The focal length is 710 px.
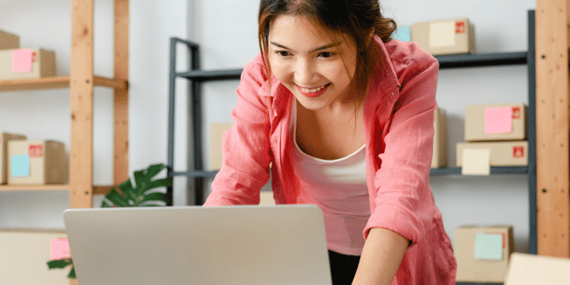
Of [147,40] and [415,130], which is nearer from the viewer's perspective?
[415,130]

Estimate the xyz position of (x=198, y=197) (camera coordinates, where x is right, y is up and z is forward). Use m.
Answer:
(-0.37, -0.23, 2.98)

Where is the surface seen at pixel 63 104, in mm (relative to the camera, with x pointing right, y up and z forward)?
(-1015, 175, 3186)

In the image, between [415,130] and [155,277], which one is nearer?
[155,277]

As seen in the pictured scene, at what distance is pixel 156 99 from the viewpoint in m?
3.06

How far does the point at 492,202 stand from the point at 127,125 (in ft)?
5.03

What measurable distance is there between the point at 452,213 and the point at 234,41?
3.73 feet

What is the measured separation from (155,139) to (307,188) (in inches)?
70.1

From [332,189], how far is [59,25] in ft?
7.36

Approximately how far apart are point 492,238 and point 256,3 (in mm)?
1332

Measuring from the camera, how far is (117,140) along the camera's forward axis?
308 centimetres

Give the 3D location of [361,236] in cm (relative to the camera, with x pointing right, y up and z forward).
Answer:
(15, -18, 139)

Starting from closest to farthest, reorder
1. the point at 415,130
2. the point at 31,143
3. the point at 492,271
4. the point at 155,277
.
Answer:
the point at 155,277 → the point at 415,130 → the point at 492,271 → the point at 31,143

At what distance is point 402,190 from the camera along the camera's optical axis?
113 centimetres

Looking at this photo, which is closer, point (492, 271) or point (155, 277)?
point (155, 277)

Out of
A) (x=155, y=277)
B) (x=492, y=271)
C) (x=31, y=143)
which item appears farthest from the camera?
(x=31, y=143)

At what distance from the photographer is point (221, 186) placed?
4.15 ft

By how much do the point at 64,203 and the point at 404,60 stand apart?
226 centimetres

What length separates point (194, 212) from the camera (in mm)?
800

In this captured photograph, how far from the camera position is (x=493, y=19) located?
2.77 meters

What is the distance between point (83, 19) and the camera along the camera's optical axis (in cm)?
284

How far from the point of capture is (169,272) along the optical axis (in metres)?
0.83

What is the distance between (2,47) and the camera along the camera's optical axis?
2967mm
